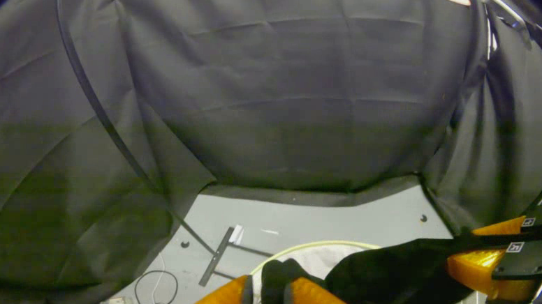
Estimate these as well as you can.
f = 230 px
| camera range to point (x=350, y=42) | 0.66m |
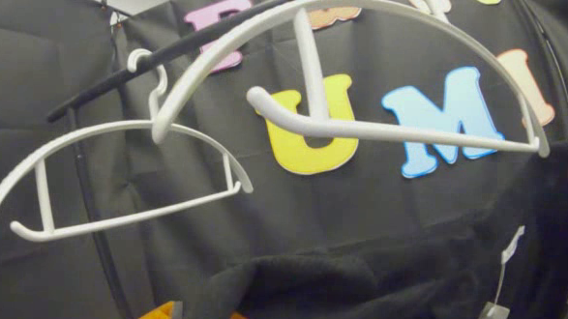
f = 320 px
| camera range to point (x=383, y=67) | 0.93m |
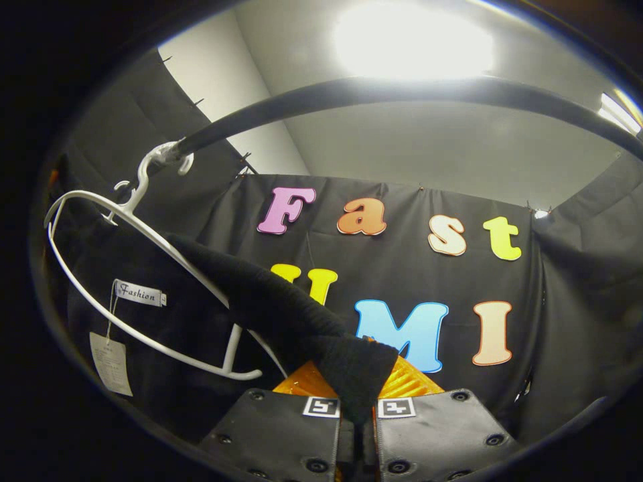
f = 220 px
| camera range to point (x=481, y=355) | 0.47m |
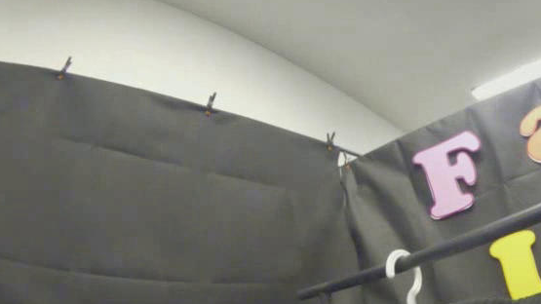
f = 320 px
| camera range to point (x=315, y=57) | 2.55m |
